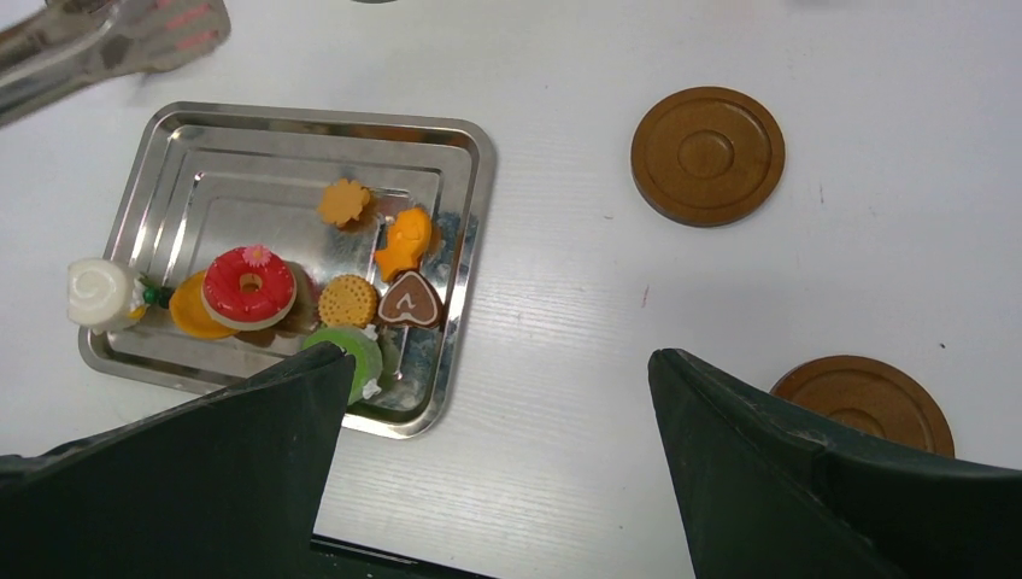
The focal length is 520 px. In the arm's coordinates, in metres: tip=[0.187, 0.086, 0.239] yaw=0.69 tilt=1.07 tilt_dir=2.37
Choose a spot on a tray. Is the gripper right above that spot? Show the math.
Tray: at (235, 168)
Going straight down, the gripper lands at: (567, 372)
Gap right in the picture ≈ -0.300 m
Gap up in the picture ≈ 0.185 m
Picture right, in the arm's axes = (cos(yaw), sin(yaw)) = (cos(0.69), sin(0.69)) = (0.771, 0.637)
Picture up, in the arm's axes = (-sin(yaw), cos(yaw)) = (-0.637, 0.771)
Move = gap right × picture right + gap up × picture up = -0.300 × (0.771, 0.637) + 0.185 × (-0.637, 0.771) = (-0.349, -0.048) m
Goal = tip + move = (0.187, 0.086) + (-0.349, -0.048) = (-0.162, 0.038) m
Distance to move = √((-0.349)² + (-0.048)²) = 0.352 m
Lined up (within 0.02 m)? 0.352 ≥ 0.02, so no
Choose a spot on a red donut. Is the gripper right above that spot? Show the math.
Red donut: at (250, 284)
Going straight down, the gripper lands at: (567, 372)
Gap right in the picture ≈ -0.250 m
Gap up in the picture ≈ 0.070 m
Picture right, in the arm's axes = (cos(yaw), sin(yaw)) = (cos(0.69), sin(0.69)) = (0.771, 0.637)
Picture up, in the arm's axes = (-sin(yaw), cos(yaw)) = (-0.637, 0.771)
Move = gap right × picture right + gap up × picture up = -0.250 × (0.771, 0.637) + 0.070 × (-0.637, 0.771) = (-0.237, -0.105) m
Goal = tip + move = (0.187, 0.086) + (-0.237, -0.105) = (-0.050, -0.019) m
Distance to move = √((-0.237)² + (-0.105)²) = 0.259 m
Lined up (within 0.02 m)? 0.259 ≥ 0.02, so no
